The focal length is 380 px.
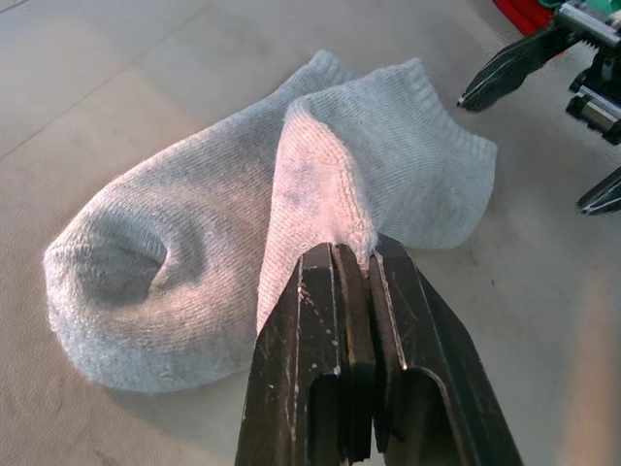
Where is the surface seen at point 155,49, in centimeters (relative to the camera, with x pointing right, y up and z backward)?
(-6.2, 7.3, -15.2)

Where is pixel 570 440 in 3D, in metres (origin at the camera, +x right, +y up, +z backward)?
(0.117, -0.094, -0.170)

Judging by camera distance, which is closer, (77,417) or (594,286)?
(77,417)

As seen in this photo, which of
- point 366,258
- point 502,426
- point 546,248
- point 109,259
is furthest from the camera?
point 546,248

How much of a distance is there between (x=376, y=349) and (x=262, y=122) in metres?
0.112

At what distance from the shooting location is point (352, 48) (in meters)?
0.200

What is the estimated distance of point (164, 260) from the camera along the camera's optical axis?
108mm

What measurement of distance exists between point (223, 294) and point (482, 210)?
137mm

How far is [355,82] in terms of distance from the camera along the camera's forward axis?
6.37 inches

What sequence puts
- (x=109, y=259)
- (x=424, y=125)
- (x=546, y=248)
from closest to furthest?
(x=109, y=259)
(x=424, y=125)
(x=546, y=248)

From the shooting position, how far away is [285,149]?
128 mm

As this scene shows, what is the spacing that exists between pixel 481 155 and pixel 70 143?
0.177 meters

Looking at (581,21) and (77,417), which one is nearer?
(77,417)

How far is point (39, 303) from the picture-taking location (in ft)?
0.339

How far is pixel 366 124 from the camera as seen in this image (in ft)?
0.486

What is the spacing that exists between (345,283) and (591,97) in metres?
0.220

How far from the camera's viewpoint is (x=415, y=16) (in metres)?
0.243

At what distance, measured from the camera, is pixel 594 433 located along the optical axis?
0.584ft

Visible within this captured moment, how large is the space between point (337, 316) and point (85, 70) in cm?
13.3

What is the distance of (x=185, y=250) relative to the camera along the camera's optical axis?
10.9 centimetres

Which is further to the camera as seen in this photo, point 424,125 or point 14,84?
point 424,125

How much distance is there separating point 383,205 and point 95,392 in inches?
4.05

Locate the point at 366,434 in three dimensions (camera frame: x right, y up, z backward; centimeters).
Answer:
(0.9, -3.2, -6.0)
